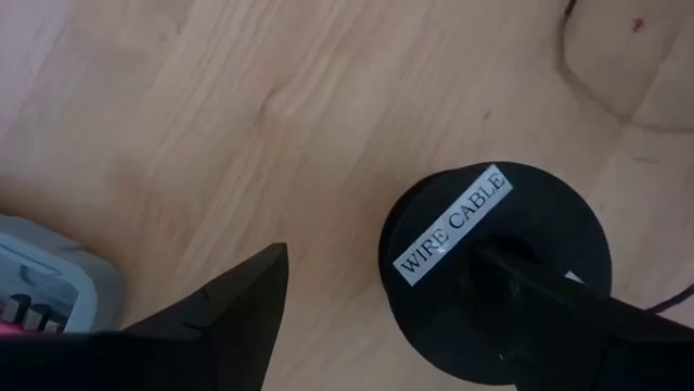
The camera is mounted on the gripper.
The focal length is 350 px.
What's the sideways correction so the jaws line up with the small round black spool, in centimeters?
With respect to the gripper tips, the lateral displacement of the small round black spool is 4.8cm right.
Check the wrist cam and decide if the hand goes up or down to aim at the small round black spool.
In the camera picture, the jaws need to travel toward the small round black spool by going up.
